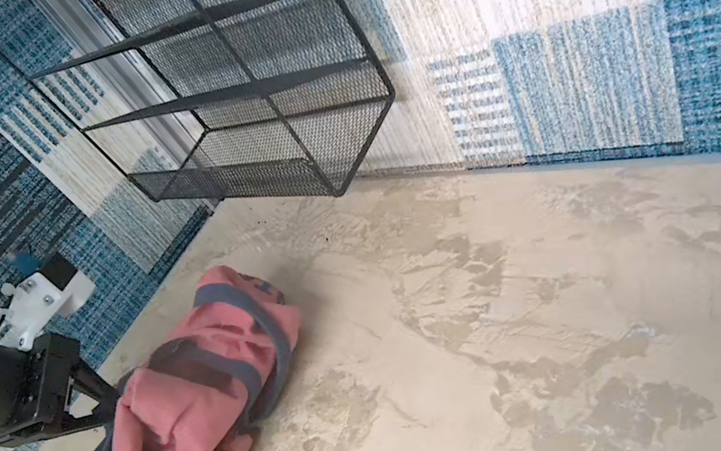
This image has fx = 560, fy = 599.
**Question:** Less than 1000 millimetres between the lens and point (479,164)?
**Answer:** Yes.

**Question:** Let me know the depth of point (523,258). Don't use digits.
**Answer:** Four hundred forty-five millimetres.

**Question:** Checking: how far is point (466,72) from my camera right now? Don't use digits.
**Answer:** Five hundred eighteen millimetres.

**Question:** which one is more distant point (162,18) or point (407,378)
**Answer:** Point (162,18).

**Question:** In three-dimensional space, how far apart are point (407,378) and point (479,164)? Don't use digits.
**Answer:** Two hundred forty-four millimetres.

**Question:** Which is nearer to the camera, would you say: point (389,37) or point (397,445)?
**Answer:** Point (397,445).

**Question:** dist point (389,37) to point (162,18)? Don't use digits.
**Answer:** Two hundred seventy-six millimetres.

